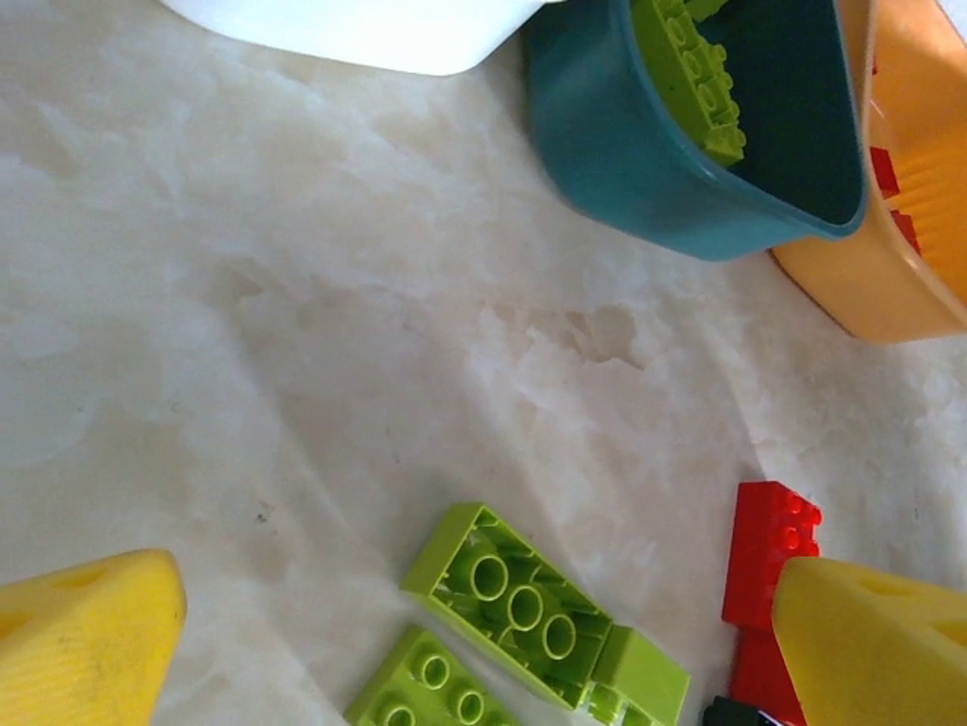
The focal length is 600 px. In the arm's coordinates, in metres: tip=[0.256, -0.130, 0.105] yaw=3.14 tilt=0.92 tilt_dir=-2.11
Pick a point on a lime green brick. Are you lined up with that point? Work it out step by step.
Lime green brick: at (478, 575)
Where the gripper would land if it went straight down: (295, 566)
Offset right in the image ≈ 0.051 m
Offset up in the image ≈ -0.003 m
Image right, in the arm's axes = (cos(yaw), sin(yaw)) = (cos(3.14), sin(3.14)) = (-1.000, 0.002)
Image up, in the arm's axes = (-sin(yaw), cos(yaw)) = (-0.002, -1.000)
Move = offset right × image right + offset up × image up = 0.051 × (-1.000, 0.002) + (-0.003) × (-0.002, -1.000) = (-0.051, 0.003) m
Goal = tip + move = (0.256, -0.130) + (-0.051, 0.003) = (0.205, -0.127) m
Length of the move = √((-0.051)² + 0.003²) = 0.051 m
Lined up (within 0.02 m)? 0.051 ≥ 0.02, so no
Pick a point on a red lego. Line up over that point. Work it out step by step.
Red lego: at (777, 521)
Where the gripper would land if it went straight down: (295, 566)
Offset right in the image ≈ 0.202 m
Offset up in the image ≈ 0.017 m
Image right, in the arm's axes = (cos(yaw), sin(yaw)) = (cos(3.14), sin(3.14)) = (-1.000, 0.002)
Image up, in the arm's axes = (-sin(yaw), cos(yaw)) = (-0.002, -1.000)
Move = offset right × image right + offset up × image up = 0.202 × (-1.000, 0.002) + 0.017 × (-0.002, -1.000) = (-0.202, -0.017) m
Goal = tip + move = (0.256, -0.130) + (-0.202, -0.017) = (0.054, -0.147) m
Length of the move = √((-0.202)² + (-0.017)²) = 0.203 m
Already lined up (within 0.02 m)? 0.203 ≥ 0.02, so no
